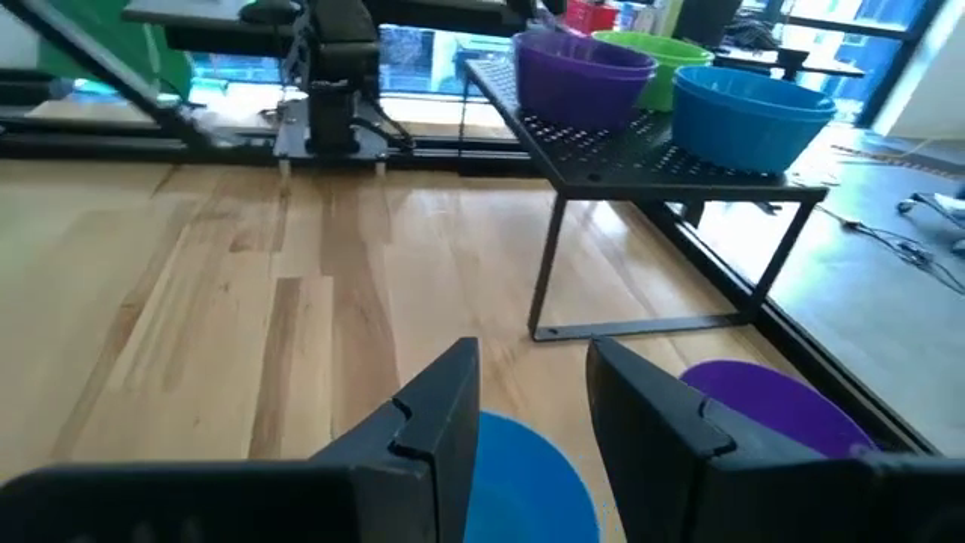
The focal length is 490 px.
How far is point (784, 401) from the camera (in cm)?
32.0
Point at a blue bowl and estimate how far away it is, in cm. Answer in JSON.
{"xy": [531, 504], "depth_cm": 25.5}
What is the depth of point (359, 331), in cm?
36.7
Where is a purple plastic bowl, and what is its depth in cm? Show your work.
Location: (584, 76)
Opposite edges: (516, 68), (638, 96)
Apparent size = sqrt((638 - 516)**2 + (96 - 68)**2) = 125 px
Physical size ~ 9.8 cm
Distance from the camera = focal length * physical size / apparent size = 490 * 9.8 / 125 = 38.4 cm
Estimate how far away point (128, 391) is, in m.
0.296
